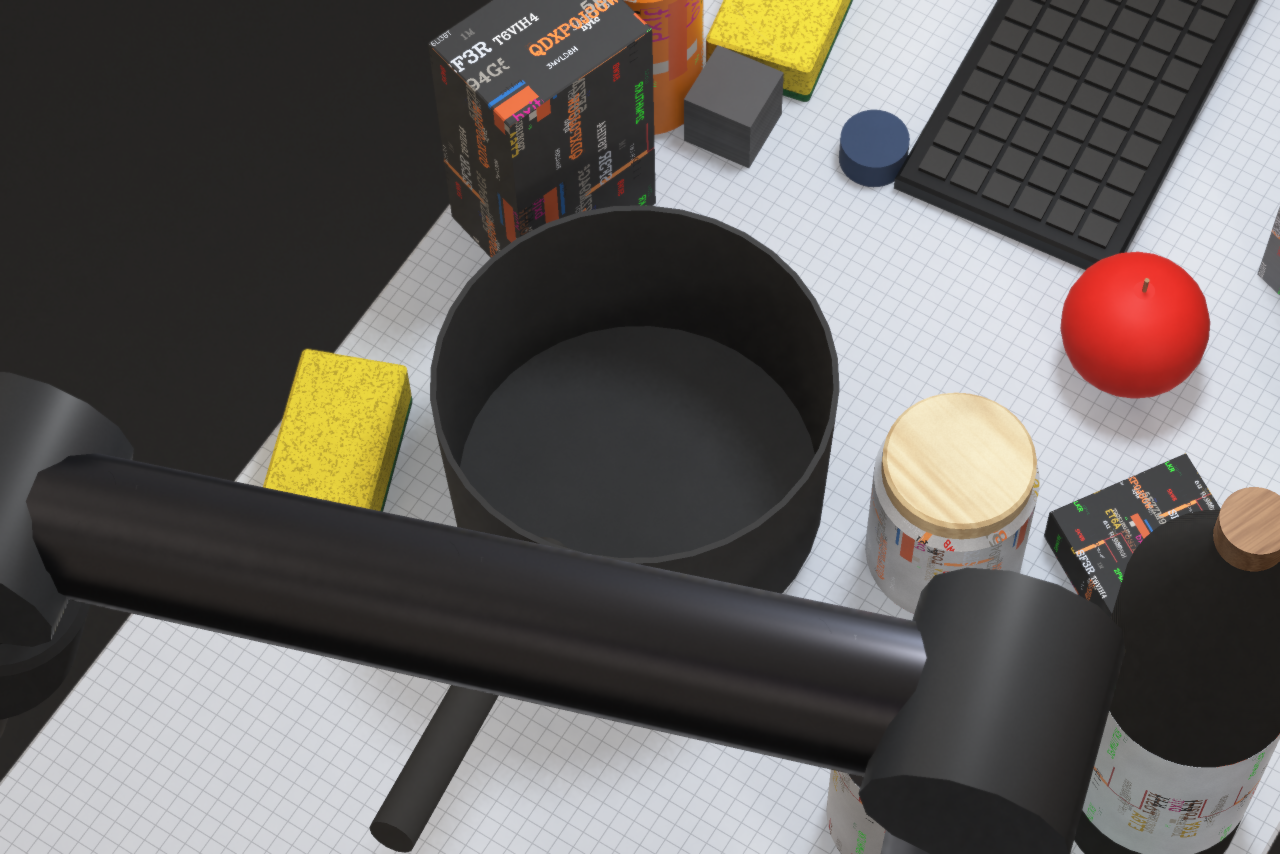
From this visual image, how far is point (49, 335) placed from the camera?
2.34 metres

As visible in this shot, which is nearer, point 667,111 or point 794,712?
point 794,712

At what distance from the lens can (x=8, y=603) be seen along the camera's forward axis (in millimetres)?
909

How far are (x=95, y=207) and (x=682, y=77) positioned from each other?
94.6 centimetres

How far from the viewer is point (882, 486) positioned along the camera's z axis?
1.42 metres

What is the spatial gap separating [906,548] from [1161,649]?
23.0cm

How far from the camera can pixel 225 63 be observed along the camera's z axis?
8.094 ft

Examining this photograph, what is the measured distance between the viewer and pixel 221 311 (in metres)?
2.35

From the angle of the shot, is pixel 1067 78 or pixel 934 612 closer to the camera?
pixel 934 612

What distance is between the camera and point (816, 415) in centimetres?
149.9

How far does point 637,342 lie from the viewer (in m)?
1.56

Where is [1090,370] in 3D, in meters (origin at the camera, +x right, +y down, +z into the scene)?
(0.233, -0.029, 1.507)

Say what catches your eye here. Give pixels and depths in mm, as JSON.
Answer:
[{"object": "block", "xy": [733, 106], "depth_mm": 1585}, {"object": "box", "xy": [544, 114], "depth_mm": 1448}]

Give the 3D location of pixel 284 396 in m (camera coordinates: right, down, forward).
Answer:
(-0.282, -0.024, 2.314)

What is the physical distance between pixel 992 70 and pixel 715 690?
84.8cm

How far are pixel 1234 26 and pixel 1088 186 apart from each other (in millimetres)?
140

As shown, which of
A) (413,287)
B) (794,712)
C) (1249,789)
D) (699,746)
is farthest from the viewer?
(413,287)

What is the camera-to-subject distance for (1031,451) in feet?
4.62
